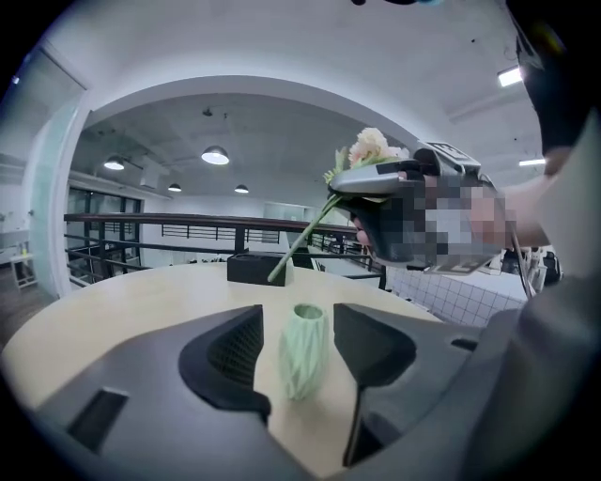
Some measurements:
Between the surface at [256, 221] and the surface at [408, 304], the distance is 2.9 feet.
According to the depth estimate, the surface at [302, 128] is 9.6 feet from the camera.
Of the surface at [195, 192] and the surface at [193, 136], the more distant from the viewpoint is the surface at [195, 192].
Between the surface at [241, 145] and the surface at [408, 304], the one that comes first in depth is the surface at [408, 304].
